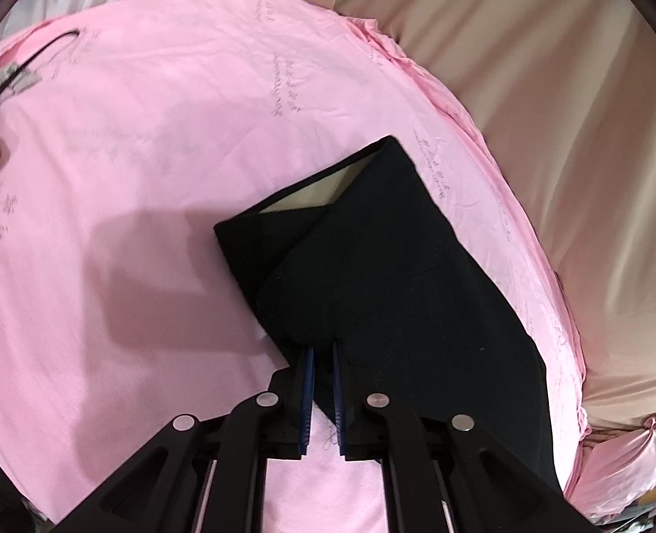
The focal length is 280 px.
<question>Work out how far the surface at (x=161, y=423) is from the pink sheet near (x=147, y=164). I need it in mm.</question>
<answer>139 millimetres</answer>
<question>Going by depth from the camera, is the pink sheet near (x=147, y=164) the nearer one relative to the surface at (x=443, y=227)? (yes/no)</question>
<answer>Yes</answer>
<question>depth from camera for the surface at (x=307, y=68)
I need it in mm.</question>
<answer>243 millimetres</answer>
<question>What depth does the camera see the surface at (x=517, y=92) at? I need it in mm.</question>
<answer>321 millimetres</answer>
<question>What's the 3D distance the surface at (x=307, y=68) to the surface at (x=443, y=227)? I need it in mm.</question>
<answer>222 millimetres</answer>
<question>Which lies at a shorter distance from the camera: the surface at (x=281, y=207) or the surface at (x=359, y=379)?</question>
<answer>The surface at (x=359, y=379)</answer>
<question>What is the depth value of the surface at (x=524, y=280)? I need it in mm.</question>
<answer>390 millimetres</answer>
